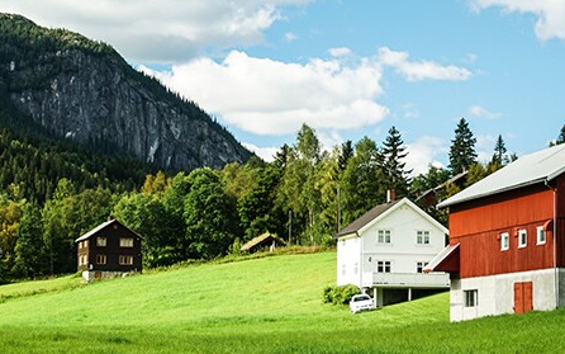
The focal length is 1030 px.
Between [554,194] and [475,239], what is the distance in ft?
31.6

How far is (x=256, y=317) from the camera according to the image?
64947 mm

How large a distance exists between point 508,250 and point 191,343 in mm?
24502

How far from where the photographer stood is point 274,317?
64655mm

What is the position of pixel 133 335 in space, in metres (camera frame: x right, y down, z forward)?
(-6.51, 6.92, 45.82)

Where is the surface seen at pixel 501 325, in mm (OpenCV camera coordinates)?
(9332, 6324, 44033)

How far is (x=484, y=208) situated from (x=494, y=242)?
8.80 feet

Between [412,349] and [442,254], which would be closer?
[412,349]

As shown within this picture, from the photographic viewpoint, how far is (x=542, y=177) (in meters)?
53.3

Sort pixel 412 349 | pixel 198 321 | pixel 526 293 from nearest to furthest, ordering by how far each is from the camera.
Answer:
pixel 412 349, pixel 526 293, pixel 198 321

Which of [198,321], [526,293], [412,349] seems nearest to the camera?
[412,349]

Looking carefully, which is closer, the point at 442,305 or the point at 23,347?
the point at 23,347

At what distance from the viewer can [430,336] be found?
42.2 meters

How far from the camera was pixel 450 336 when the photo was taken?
1636 inches

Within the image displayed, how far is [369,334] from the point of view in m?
46.7

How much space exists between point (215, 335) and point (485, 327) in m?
12.3

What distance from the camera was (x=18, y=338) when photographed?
41040mm

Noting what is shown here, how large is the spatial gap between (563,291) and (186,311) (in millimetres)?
35256

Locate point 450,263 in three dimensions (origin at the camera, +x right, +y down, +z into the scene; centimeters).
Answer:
(1036, 531, 6355)

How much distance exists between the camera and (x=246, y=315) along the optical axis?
2726 inches

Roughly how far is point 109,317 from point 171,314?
504 cm

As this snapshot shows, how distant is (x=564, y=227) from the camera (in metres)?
52.7

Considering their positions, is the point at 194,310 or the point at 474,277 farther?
the point at 194,310
